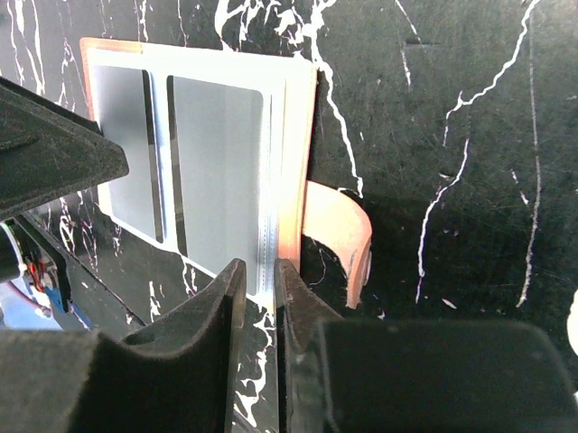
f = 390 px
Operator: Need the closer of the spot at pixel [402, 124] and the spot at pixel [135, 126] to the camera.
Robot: spot at pixel [402, 124]
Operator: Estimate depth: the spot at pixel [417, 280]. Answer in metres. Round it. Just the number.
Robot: 0.13
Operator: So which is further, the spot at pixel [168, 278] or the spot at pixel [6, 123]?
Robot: spot at pixel [168, 278]
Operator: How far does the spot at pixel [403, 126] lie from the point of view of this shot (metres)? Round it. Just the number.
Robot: 0.12
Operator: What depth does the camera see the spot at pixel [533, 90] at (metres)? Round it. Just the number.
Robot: 0.09
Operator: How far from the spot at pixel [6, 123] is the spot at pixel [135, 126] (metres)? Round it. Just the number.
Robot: 0.07
